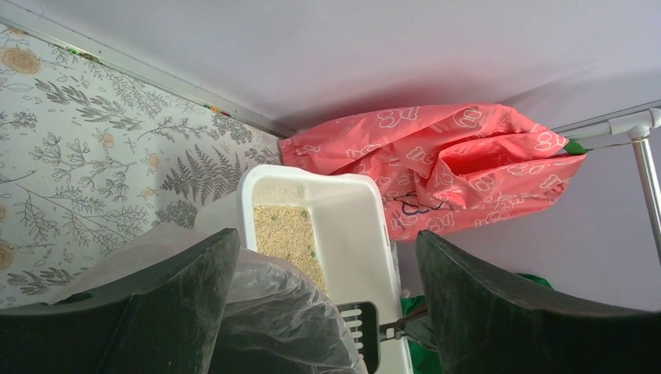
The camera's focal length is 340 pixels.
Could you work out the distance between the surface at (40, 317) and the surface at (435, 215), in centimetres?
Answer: 80.7 centimetres
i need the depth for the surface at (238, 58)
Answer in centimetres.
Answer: 47.5 centimetres
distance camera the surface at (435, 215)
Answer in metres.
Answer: 0.801 metres
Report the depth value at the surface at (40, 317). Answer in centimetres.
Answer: 4.8 centimetres
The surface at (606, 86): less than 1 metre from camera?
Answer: yes
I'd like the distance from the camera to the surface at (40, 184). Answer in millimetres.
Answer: 336 millimetres
